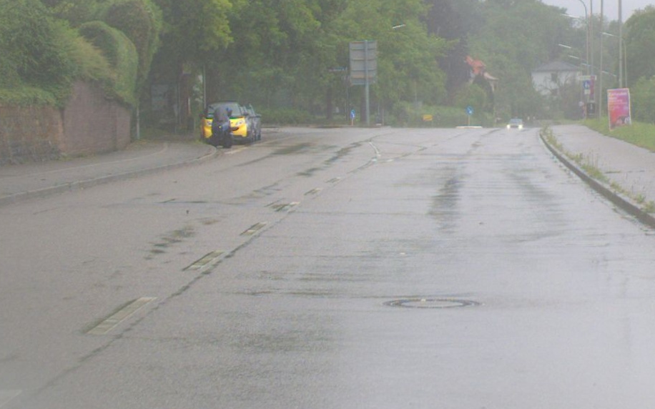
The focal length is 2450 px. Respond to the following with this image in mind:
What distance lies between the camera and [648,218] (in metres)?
31.8

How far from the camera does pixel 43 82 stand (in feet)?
190

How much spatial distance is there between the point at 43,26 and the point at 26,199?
851 inches

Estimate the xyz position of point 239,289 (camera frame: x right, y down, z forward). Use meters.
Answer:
(-0.70, 0.68, 19.76)

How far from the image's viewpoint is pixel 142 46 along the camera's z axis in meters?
71.3

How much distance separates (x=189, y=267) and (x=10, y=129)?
28.9m

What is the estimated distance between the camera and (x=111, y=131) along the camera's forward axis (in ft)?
209

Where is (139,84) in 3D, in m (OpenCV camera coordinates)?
(-5.44, -3.47, 71.12)

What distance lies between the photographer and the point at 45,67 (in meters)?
58.4

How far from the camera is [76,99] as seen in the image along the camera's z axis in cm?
5848

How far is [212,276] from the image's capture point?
21.3 meters

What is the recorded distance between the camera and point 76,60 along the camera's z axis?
194ft

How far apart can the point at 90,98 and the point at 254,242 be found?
1337 inches

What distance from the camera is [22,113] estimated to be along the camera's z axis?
52.5m

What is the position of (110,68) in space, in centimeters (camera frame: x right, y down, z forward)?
(-537, -335, 6100)
